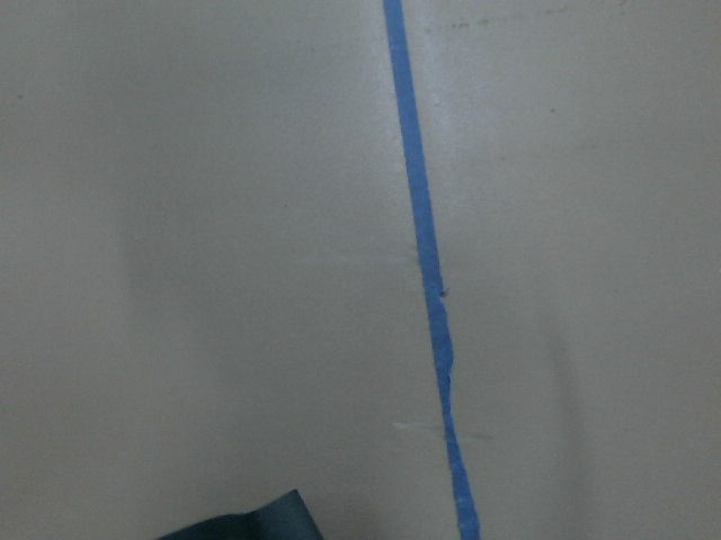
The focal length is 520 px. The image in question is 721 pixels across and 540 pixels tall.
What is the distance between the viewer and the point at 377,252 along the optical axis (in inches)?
10.69

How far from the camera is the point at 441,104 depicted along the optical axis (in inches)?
11.16

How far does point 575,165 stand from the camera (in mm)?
274

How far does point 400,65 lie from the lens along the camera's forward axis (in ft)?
0.946

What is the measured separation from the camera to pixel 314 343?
26.5 cm

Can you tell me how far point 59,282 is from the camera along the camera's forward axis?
27.7cm

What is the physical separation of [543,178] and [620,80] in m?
0.070

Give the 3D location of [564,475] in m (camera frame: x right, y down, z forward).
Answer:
(0.097, 0.099, 0.249)

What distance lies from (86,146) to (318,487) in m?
0.222

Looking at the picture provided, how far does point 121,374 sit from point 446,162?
202 mm

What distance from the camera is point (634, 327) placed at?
0.259 m

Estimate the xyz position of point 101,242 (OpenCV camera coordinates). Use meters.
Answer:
(-0.140, -0.014, 0.280)

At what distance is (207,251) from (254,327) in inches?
1.90

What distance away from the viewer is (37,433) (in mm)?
265

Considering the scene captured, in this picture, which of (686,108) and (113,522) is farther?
(686,108)

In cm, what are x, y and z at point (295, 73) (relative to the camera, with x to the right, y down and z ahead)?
(-3.7, -10.9, 29.1)

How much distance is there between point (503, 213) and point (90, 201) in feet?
0.729

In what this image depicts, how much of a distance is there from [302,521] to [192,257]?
142 millimetres

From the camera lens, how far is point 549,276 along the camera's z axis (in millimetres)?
265

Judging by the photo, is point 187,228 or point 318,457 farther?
point 187,228
